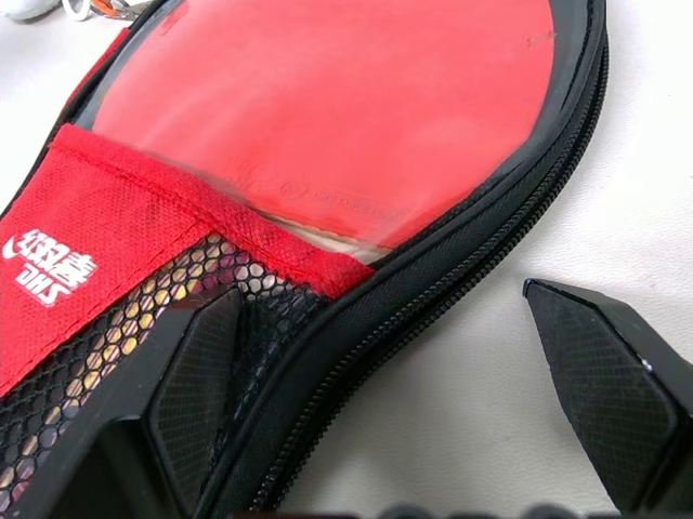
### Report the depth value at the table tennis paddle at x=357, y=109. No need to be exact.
119 mm

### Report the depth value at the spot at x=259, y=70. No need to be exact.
136 mm

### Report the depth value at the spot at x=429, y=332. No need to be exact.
107 mm

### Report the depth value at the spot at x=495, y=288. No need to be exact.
107 mm

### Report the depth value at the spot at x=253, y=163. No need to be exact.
117 mm

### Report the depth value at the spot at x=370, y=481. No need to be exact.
97 mm

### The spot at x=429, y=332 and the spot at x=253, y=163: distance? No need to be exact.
65 mm

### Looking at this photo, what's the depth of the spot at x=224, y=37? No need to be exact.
150 mm

